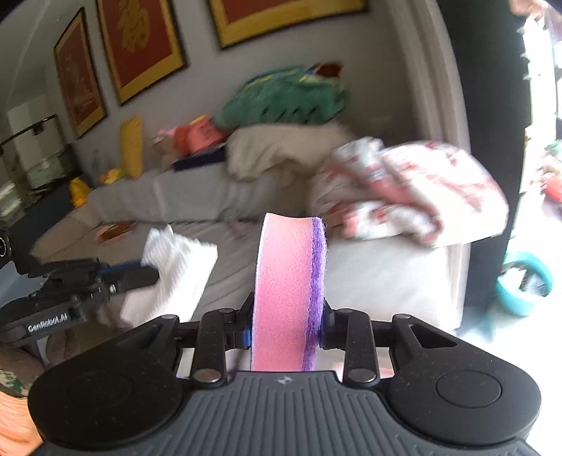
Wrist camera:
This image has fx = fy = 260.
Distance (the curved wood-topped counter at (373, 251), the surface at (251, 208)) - not in view
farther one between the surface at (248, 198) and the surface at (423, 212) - the surface at (248, 198)
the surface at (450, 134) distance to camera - 0.56 metres
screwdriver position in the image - no screwdriver in this image
